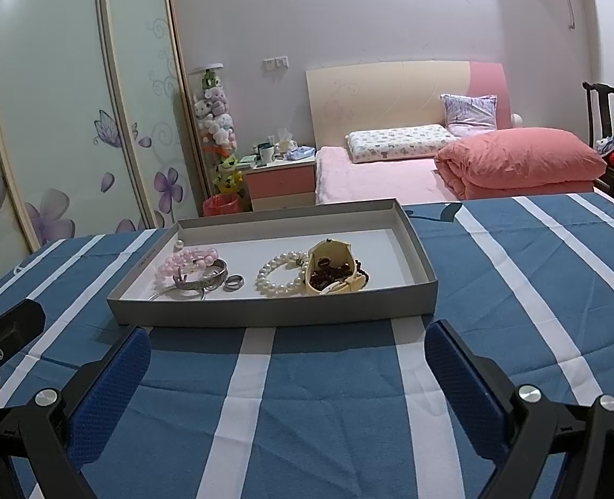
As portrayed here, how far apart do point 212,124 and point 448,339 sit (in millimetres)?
2237

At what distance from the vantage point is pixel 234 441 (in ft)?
0.636

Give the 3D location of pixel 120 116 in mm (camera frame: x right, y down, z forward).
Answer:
(-941, -668, 1390)

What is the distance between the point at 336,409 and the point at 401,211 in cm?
27.6

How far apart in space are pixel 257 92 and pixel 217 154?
52.9cm

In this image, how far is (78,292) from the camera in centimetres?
39.1

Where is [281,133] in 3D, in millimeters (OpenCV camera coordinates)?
(-167, -782, 2134)

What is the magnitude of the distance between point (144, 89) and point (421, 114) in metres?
1.806

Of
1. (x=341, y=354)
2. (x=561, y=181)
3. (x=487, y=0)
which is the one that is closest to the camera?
(x=341, y=354)

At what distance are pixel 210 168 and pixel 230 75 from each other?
2.286 feet

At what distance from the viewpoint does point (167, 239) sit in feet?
1.476

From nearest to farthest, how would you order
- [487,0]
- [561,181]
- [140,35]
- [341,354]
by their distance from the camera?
[341,354], [561,181], [140,35], [487,0]

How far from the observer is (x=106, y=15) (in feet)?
3.688

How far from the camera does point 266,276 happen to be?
0.376 meters

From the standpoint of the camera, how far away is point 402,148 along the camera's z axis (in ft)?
5.843

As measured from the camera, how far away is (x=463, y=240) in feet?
1.276

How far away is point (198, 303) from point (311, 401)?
13.6 cm

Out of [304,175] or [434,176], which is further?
[304,175]

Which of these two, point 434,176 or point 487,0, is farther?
point 487,0

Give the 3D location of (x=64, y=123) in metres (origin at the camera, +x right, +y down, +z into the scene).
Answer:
(-0.995, -0.509, 1.015)

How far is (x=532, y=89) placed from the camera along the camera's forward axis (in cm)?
193.7

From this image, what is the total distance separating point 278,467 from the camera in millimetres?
175

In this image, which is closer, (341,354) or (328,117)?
(341,354)
